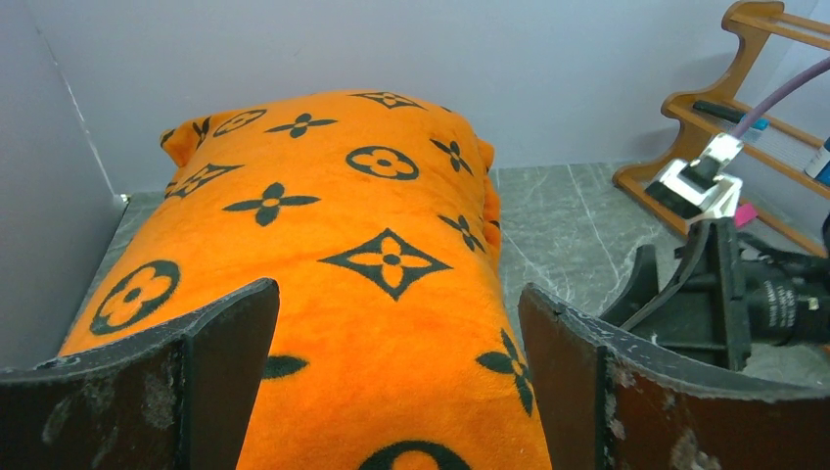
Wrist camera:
With the gripper as reference, the orange fabric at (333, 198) sits to the left.
Depth-wise, along the approach, the orange fabric lies in front of the fingers by 14 cm.
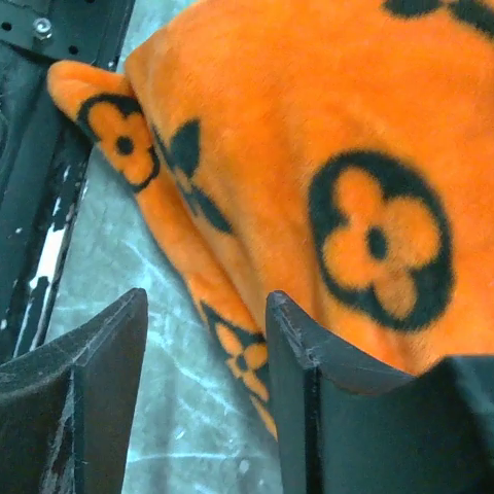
With the gripper as reference, the orange fabric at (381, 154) sits to the right.
Depth-wise, along the approach, the orange fabric lies in front of the fingers by 4 cm.
